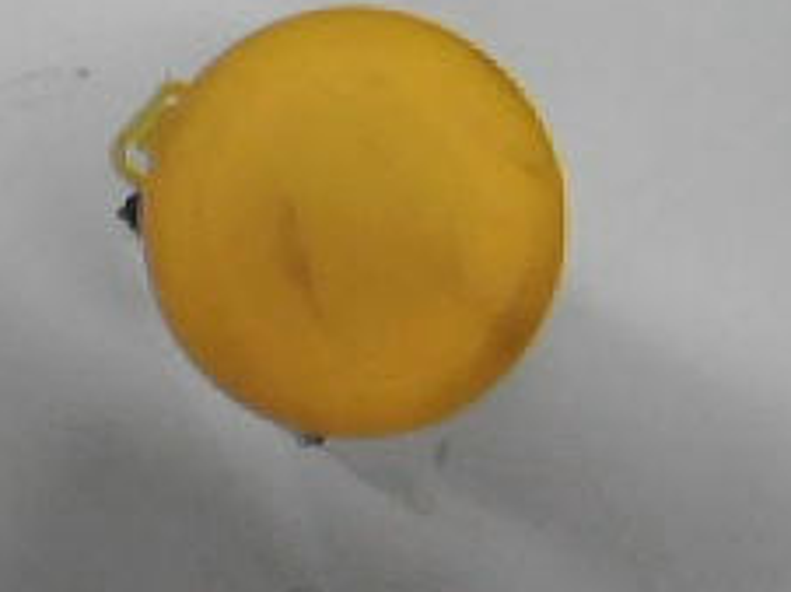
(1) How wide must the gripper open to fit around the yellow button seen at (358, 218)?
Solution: 3.9 cm
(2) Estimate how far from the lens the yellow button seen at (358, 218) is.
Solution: 15.3 cm
